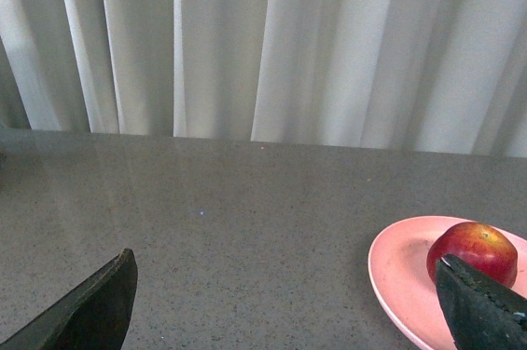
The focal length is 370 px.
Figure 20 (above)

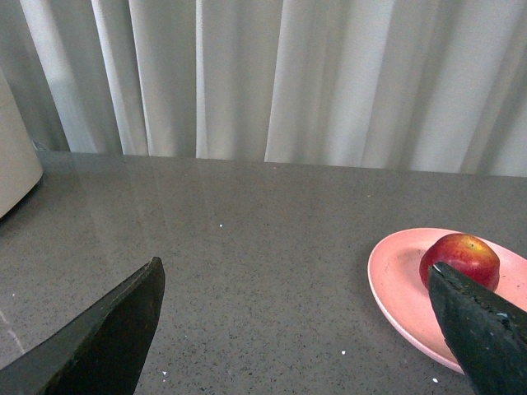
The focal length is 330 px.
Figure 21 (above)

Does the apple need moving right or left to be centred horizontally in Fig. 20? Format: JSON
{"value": "left"}

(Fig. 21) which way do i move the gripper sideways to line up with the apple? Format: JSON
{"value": "right"}

